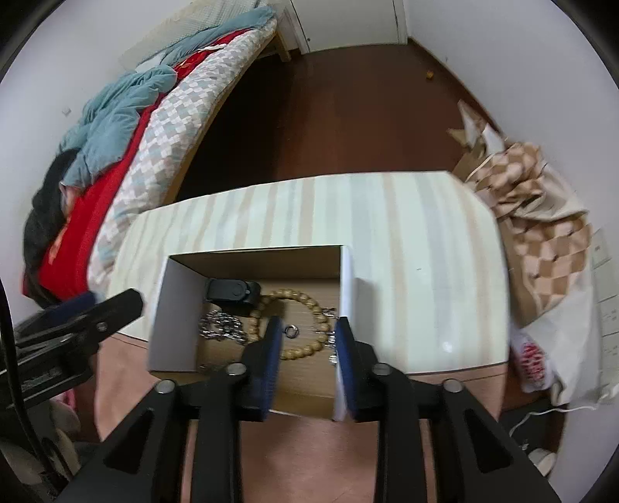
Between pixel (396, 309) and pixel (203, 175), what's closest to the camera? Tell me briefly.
Between pixel (396, 309) and pixel (203, 175), the one more in the foreground is pixel (396, 309).

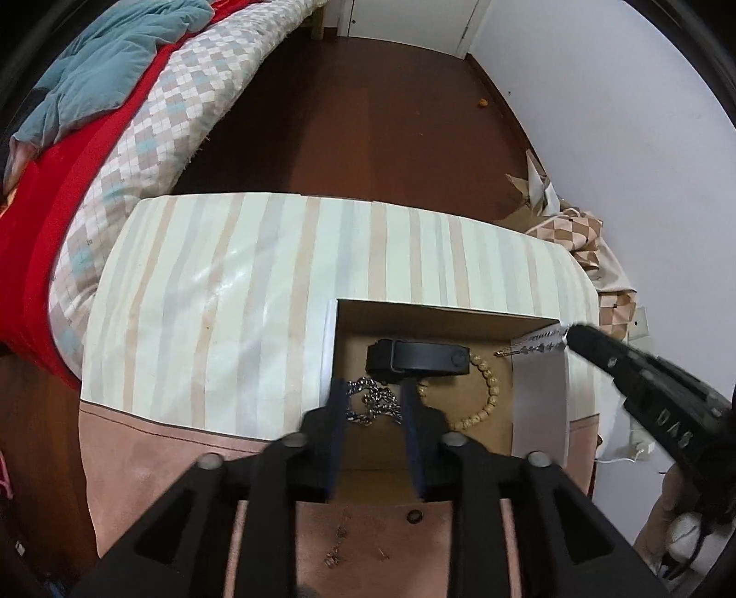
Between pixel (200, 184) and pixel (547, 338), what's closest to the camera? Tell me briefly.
Between pixel (200, 184) and pixel (547, 338), the one more in the foreground is pixel (547, 338).

